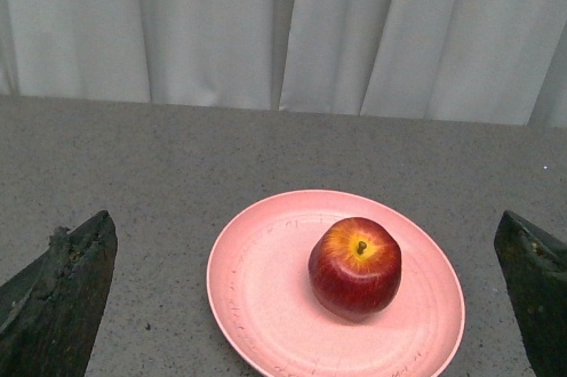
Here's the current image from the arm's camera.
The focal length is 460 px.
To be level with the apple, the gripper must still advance 188 millimetres.
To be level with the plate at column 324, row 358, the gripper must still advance 153 millimetres.
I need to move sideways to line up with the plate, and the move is 43 millimetres to the right.
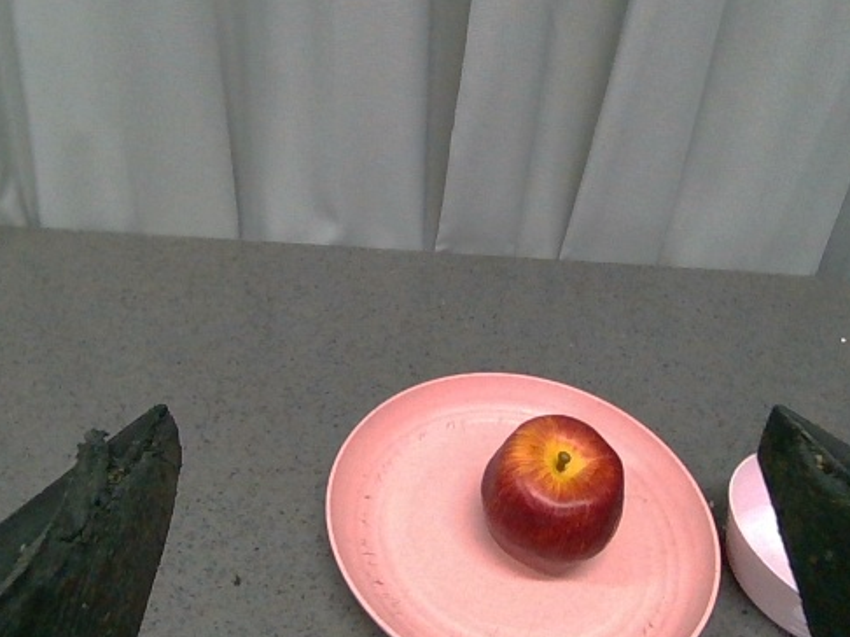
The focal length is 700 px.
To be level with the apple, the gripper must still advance 191 millimetres.
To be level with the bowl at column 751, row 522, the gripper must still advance 214 millimetres.
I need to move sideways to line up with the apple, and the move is 71 millimetres to the right.
